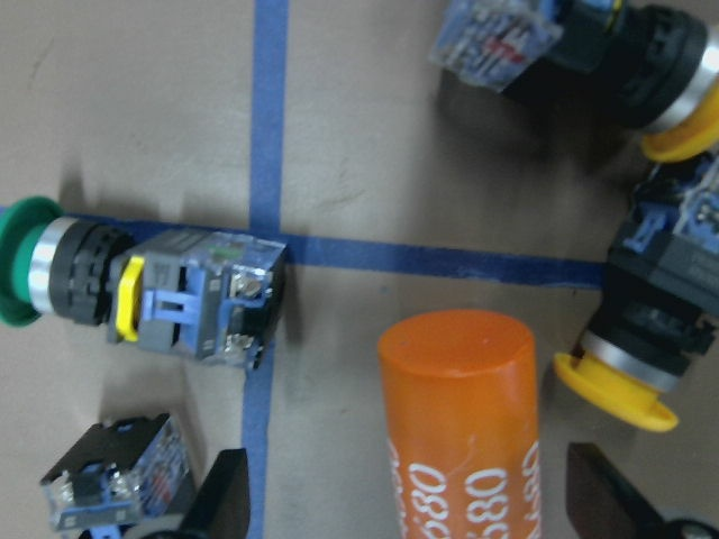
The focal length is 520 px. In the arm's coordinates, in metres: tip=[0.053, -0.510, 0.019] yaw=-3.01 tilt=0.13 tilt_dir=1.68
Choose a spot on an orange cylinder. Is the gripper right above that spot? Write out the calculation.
Orange cylinder: at (457, 367)
Going straight down, the gripper lands at: (403, 458)
Gap right in the picture: about 0.014 m
Gap up in the picture: about 0.036 m
Picture right, in the arm's axes = (cos(yaw), sin(yaw)) = (cos(-3.01), sin(-3.01)) = (-0.991, -0.131)
Picture up, in the arm's axes = (-sin(yaw), cos(yaw)) = (0.131, -0.991)
Move = gap right * picture right + gap up * picture up = 0.014 * (-0.991, -0.131) + 0.036 * (0.131, -0.991) = (-0.009, -0.038) m
New position = tip + move = (0.053, -0.510) + (-0.009, -0.038) = (0.044, -0.548) m
Length of the move = sqrt((-0.009)^2 + (-0.038)^2) = 0.039 m
Lined up (within 0.02 m)? 0.039 >= 0.02, so no
